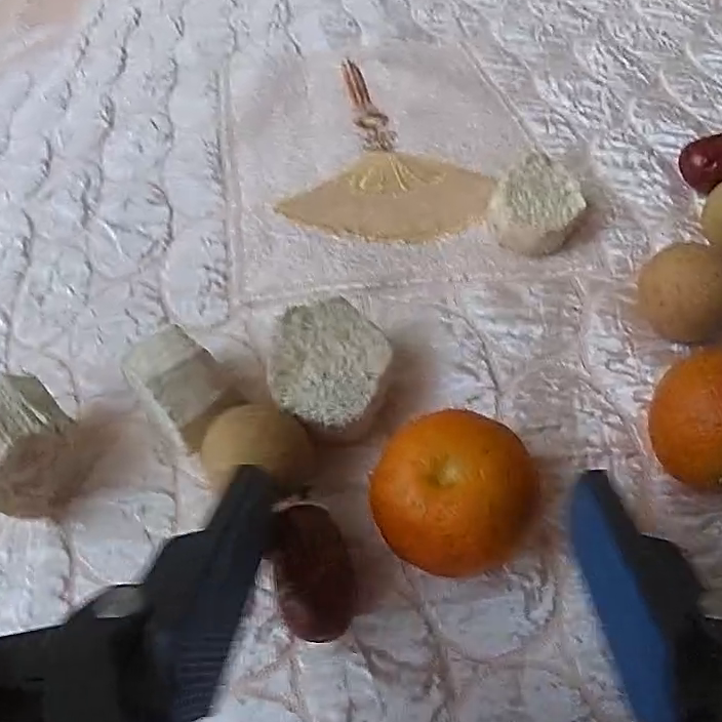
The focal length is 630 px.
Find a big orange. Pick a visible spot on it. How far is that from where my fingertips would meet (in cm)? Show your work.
Where the fingertips would meet: at (416, 497), depth ≈ 13.1 cm
Big orange: at (452, 484), depth ≈ 11.5 cm
Ahead = object depth - fingertip depth = 11.5 - 13.1 = -1.6 cm
Right of the fingertips ≈ 0.7 cm
Down from the fingertips ≈ -0.7 cm
Total distance = √(ahead² + right² + down²) = √((-1.6)² + 0.7² + (-0.7)²) = 1.9 cm
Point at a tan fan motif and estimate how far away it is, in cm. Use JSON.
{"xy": [389, 197], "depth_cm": 19.5}
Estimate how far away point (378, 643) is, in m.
0.121
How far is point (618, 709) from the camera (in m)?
0.110
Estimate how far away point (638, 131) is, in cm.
21.4
